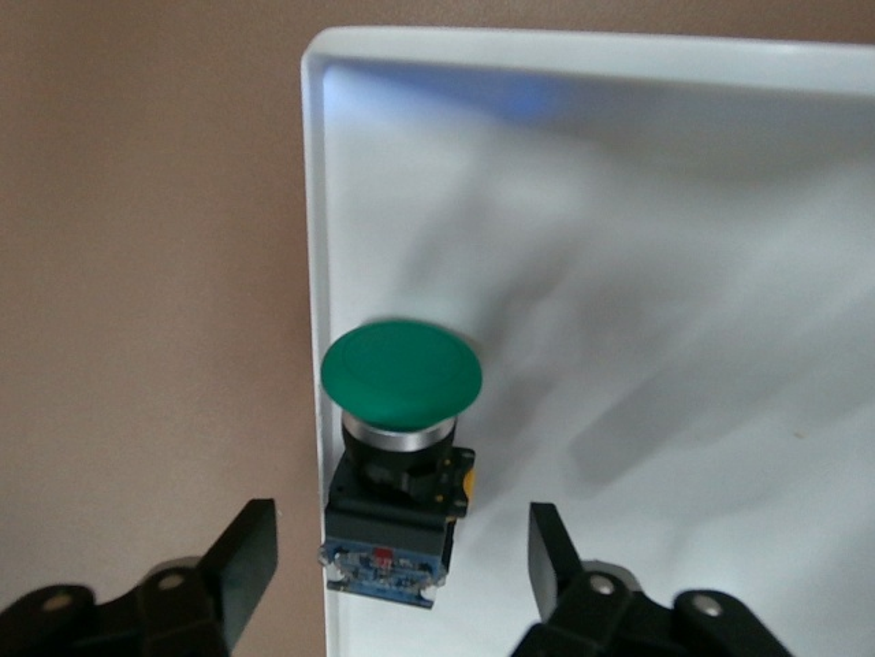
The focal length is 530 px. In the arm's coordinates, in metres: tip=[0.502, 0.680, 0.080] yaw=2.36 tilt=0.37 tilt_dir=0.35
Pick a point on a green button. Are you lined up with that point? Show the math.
Green button: pixel (402, 375)
Spot straight below the gripper: (408, 514)
Gap right in the picture ≈ -0.003 m
Gap up in the picture ≈ 0.042 m
Picture right, in the arm's axes = (cos(yaw), sin(yaw)) = (cos(2.36), sin(2.36)) = (-0.710, 0.704)
Picture up, in the arm's axes = (-sin(yaw), cos(yaw)) = (-0.704, -0.710)
Move = gap right × picture right + gap up × picture up = -0.003 × (-0.710, 0.704) + 0.042 × (-0.704, -0.710) = (-0.027, -0.032) m
Target = tip + move = (0.502, 0.680) + (-0.027, -0.032) = (0.475, 0.648) m
Length of the move = √((-0.027)² + (-0.032)²) = 0.042 m
Lined up (within 0.02 m)? 0.042 ≥ 0.02, so no
